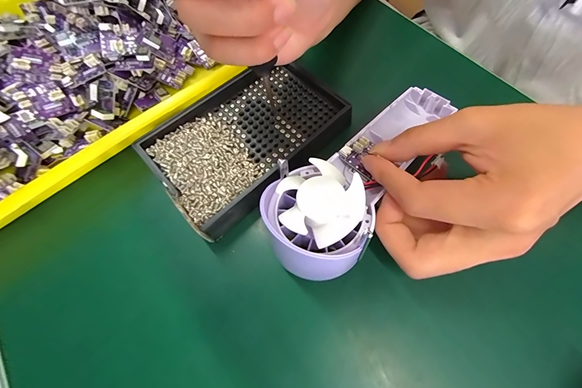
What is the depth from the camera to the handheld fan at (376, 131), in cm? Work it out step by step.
Edge pixels: (270, 239), (457, 110)
Actual size across the view ~ 15.5 cm
Size in the image = sqrt((457 - 270)**2 + (239 - 110)**2) = 227 px
Focal length ~ 280 px
Distance = focal length * actual size / size in the image = 280 * 15.5 / 227 = 19.1 cm
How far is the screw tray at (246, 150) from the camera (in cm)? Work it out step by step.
Edge pixels: (181, 214), (340, 96)
Actual size across the view ~ 15.2 cm
Size in the image = sqrt((340 - 181)**2 + (214 - 96)**2) = 198 px
Distance = focal length * actual size / size in the image = 280 * 15.2 / 198 = 21.5 cm
